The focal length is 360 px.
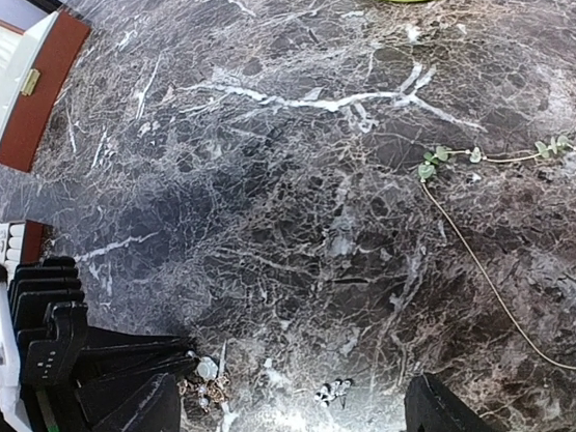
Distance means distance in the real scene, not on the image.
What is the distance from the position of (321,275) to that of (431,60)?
0.450 feet

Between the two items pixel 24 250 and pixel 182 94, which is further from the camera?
pixel 24 250

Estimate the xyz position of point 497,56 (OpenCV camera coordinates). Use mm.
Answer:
(118, -90, 162)

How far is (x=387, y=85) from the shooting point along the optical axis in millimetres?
190

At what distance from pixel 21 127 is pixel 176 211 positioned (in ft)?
1.090

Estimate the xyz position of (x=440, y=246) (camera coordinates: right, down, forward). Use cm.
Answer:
(7.3, 1.4, 15.9)

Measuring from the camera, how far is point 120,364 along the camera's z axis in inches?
6.66

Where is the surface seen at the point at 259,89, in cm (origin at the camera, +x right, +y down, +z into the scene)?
(-1.9, -8.6, 23.2)

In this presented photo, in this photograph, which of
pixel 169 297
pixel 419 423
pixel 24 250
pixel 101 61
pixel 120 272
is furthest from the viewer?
pixel 101 61

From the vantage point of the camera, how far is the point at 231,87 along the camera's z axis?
0.246 m

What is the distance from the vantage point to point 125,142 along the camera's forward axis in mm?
293

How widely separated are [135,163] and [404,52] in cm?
22.3

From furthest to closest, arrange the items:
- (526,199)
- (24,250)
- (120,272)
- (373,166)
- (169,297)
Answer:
1. (24,250)
2. (120,272)
3. (169,297)
4. (373,166)
5. (526,199)

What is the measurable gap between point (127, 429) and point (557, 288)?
17.3 cm

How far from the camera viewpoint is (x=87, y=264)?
0.283 metres

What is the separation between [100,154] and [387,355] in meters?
0.304

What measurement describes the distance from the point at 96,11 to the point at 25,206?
31.2 centimetres

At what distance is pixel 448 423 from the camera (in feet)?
0.224

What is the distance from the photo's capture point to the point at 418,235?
16.5cm

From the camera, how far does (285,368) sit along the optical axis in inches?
7.10

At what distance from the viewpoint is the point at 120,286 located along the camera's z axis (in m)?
0.254

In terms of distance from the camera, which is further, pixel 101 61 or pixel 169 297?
pixel 101 61

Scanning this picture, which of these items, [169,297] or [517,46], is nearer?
[517,46]
